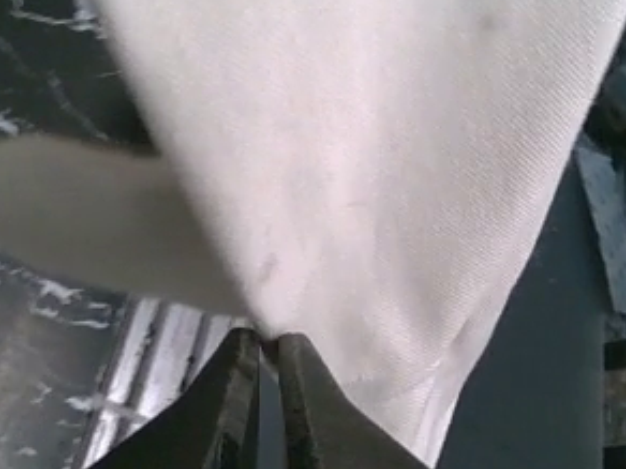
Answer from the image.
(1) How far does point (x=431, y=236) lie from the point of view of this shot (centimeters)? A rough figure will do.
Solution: 15 centimeters
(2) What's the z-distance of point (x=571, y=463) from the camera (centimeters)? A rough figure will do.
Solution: 74 centimeters
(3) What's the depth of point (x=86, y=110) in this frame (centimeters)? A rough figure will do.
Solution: 46 centimeters
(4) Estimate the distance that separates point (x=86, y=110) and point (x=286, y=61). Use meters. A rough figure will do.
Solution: 0.36 meters
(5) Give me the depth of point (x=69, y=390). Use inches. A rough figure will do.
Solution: 16 inches
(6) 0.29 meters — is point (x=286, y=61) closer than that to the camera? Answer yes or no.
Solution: Yes
